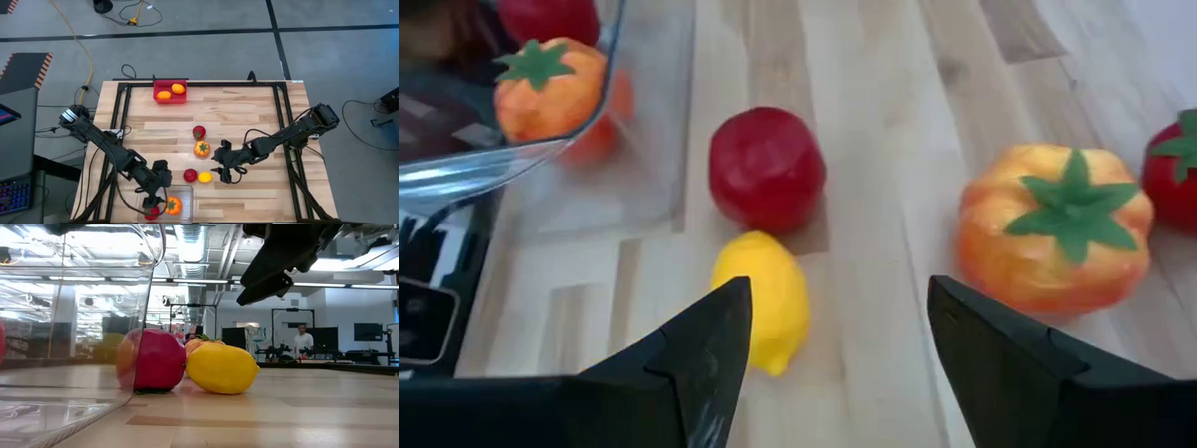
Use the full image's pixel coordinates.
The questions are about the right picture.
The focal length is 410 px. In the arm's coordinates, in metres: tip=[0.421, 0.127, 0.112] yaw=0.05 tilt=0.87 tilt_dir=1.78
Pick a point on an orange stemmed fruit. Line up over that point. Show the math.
Orange stemmed fruit: pixel (1053, 224)
Spot straight below the gripper: (868, 370)
Offset right in the image ≈ 0.081 m
Offset up in the image ≈ 0.044 m
Image right, in the arm's axes = (cos(yaw), sin(yaw)) = (cos(0.05), sin(0.05)) = (0.999, 0.050)
Image up, in the arm's axes = (-sin(yaw), cos(yaw)) = (-0.050, 0.999)
Move = offset right × image right + offset up × image up = 0.081 × (0.999, 0.050) + 0.044 × (-0.050, 0.999) = (0.079, 0.048) m
Goal = tip + move = (0.421, 0.127) + (0.079, 0.048) = (0.500, 0.175) m
Distance to move = √(0.079² + 0.048²) = 0.092 m
Lined up before moving (within 0.02 m)? 0.092 ≥ 0.02, so no
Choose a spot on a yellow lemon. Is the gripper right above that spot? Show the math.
Yellow lemon: pixel (762, 299)
Spot straight below the gripper: (868, 370)
Offset right in the image ≈ -0.045 m
Offset up in the image ≈ 0.027 m
Image right, in the arm's axes = (cos(yaw), sin(yaw)) = (cos(0.05), sin(0.05)) = (0.999, 0.050)
Image up, in the arm's axes = (-sin(yaw), cos(yaw)) = (-0.050, 0.999)
Move = offset right × image right + offset up × image up = -0.045 × (0.999, 0.050) + 0.027 × (-0.050, 0.999) = (-0.046, 0.025) m
Goal = tip + move = (0.421, 0.127) + (-0.046, 0.025) = (0.375, 0.152) m
Distance to move = √((-0.046)² + 0.025²) = 0.052 m
Lined up (within 0.02 m)? 0.052 ≥ 0.02, so no
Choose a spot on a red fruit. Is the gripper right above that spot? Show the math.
Red fruit: pixel (767, 168)
Spot straight below the gripper: (868, 370)
Offset right in the image ≈ -0.041 m
Offset up in the image ≈ 0.090 m
Image right, in the arm's axes = (cos(yaw), sin(yaw)) = (cos(0.05), sin(0.05)) = (0.999, 0.050)
Image up, in the arm's axes = (-sin(yaw), cos(yaw)) = (-0.050, 0.999)
Move = offset right × image right + offset up × image up = -0.041 × (0.999, 0.050) + 0.090 × (-0.050, 0.999) = (-0.045, 0.088) m
Goal = tip + move = (0.421, 0.127) + (-0.045, 0.088) = (0.376, 0.215) m
Distance to move = √((-0.045)² + 0.088²) = 0.099 m
Lined up (within 0.02 m)? 0.099 ≥ 0.02, so no
